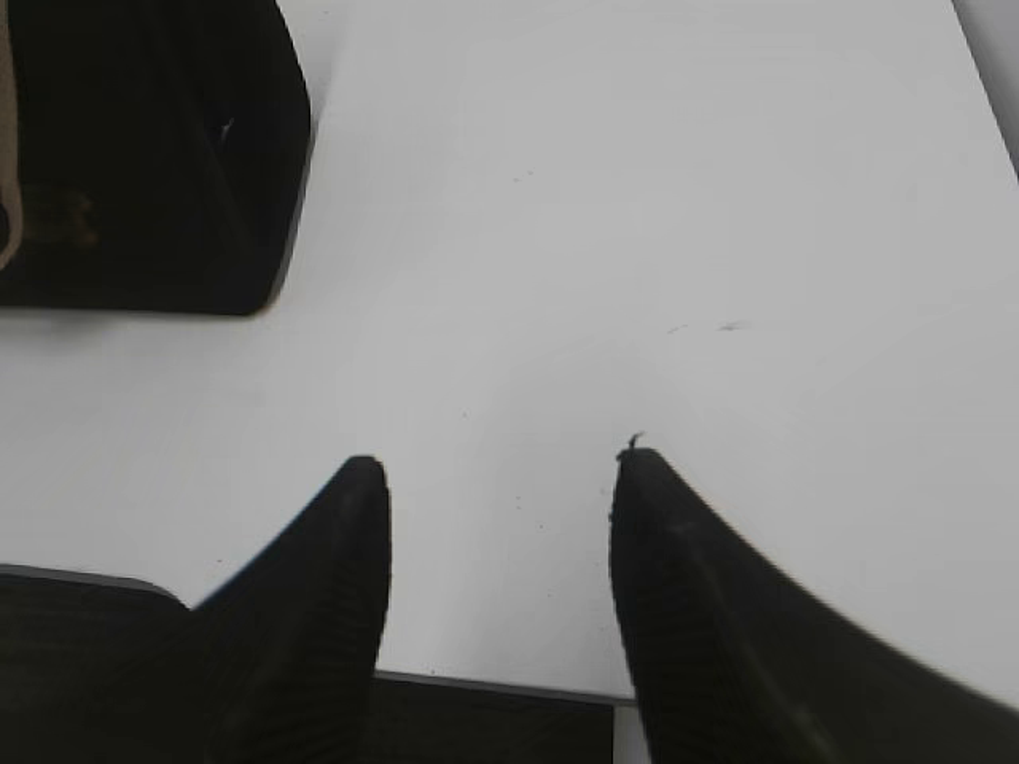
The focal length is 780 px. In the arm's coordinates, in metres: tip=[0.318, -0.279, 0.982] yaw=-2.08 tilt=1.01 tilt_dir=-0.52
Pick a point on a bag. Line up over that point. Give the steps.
Bag: pixel (153, 159)
Going straight down, the gripper lands at: (489, 729)
Error right in the image: about -0.139 m
Error up in the image: about 0.204 m
Image right, in the arm's axes = (cos(yaw), sin(yaw)) = (cos(-2.08), sin(-2.08)) = (-0.487, -0.873)
Image up, in the arm's axes = (-sin(yaw), cos(yaw)) = (0.873, -0.487)
Move = error right * image right + error up * image up = -0.139 * (-0.487, -0.873) + 0.204 * (0.873, -0.487) = (0.246, 0.022) m
Target = tip + move = (0.318, -0.279) + (0.246, 0.022) = (0.564, -0.257) m
Distance to move = sqrt(0.246^2 + 0.022^2) = 0.247 m
Already lined up (within 0.02 m)? 0.247 >= 0.02, so no
